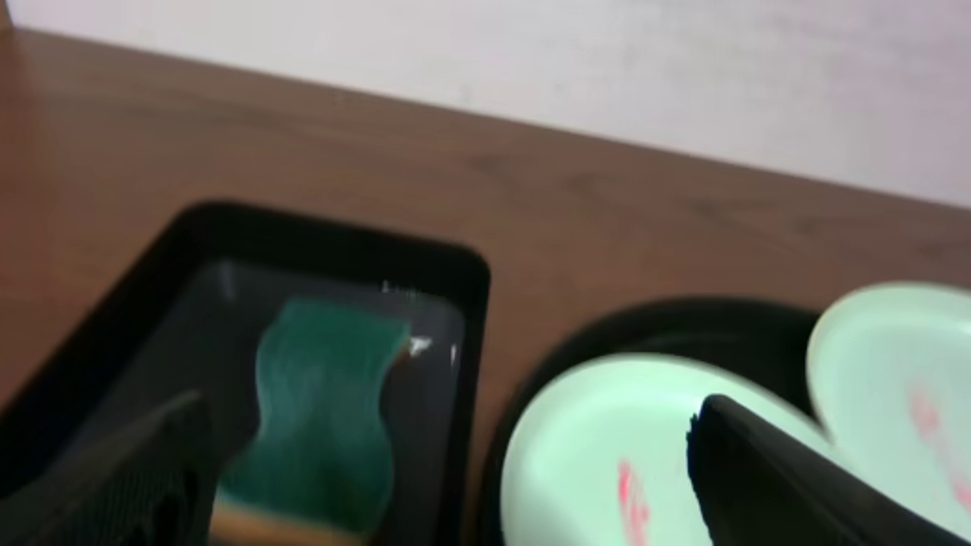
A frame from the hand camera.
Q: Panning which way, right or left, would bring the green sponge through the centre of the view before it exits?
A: left
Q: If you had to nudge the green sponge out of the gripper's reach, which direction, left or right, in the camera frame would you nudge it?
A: left
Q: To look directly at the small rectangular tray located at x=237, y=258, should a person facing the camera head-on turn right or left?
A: right
